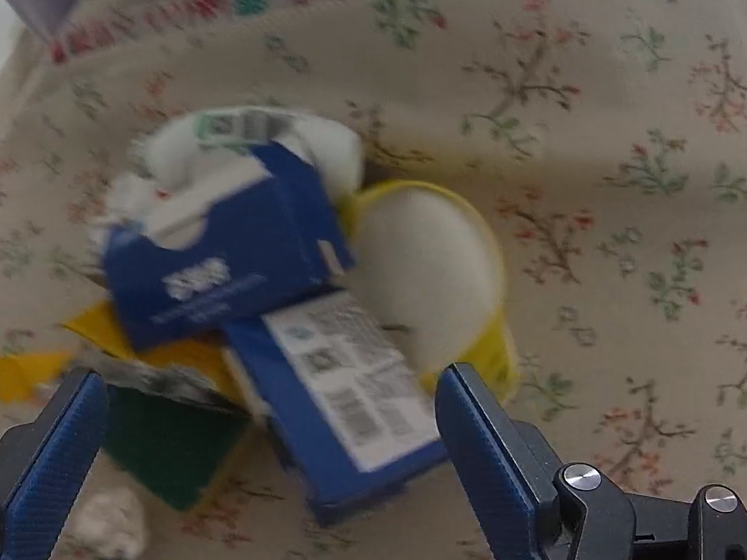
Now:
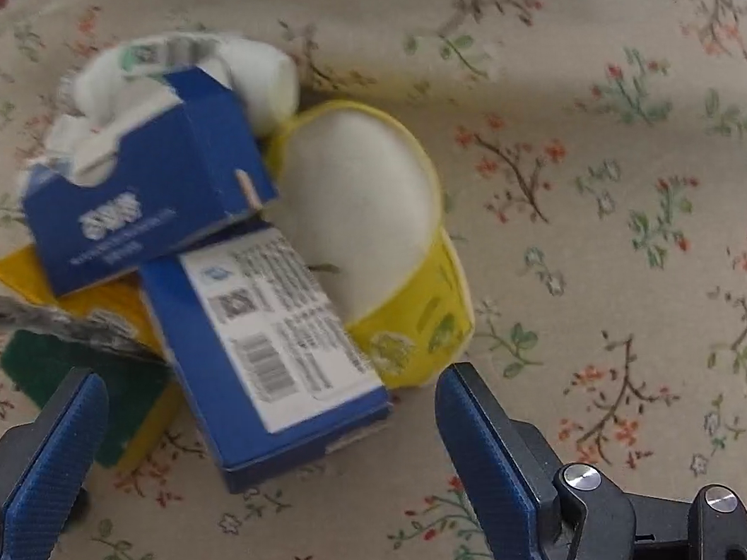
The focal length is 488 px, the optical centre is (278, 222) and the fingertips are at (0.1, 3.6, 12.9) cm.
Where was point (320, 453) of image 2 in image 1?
[400, 490]
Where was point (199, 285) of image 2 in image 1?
[285, 343]
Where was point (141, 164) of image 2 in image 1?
[231, 232]
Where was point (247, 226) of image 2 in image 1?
[321, 289]
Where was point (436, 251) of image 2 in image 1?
[499, 313]
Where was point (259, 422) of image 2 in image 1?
[350, 464]
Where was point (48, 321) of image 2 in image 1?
[130, 375]
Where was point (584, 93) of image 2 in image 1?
[613, 169]
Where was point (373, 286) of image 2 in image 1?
[445, 344]
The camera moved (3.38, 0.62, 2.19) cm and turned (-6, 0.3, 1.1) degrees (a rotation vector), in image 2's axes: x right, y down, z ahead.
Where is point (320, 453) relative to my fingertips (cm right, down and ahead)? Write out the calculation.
Match in image 1: (400, 490)
Lens distortion: too large to triangulate
Depth by eye ≈ 13.6 cm
Right of the camera ≈ 1.3 cm
Down from the camera ≈ 7.0 cm
Offset = (right, down, depth) - fingertips = (1.3, 7.0, 13.6) - (0.1, 3.6, 12.9) = (1.2, 3.4, 0.7) cm
Is that point where the fingertips would close? no
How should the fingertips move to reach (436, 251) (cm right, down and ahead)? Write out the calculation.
Match in image 1: (499, 313)
Lens distortion: too large to triangulate
Depth by eye ≈ 15.0 cm
Right of the camera ≈ 5.1 cm
Down from the camera ≈ 0.9 cm
Offset = (right, down, depth) - fingertips = (5.1, 0.9, 15.0) - (0.1, 3.6, 12.9) = (5.0, -2.7, 2.1) cm
Is that point where the fingertips would close? no
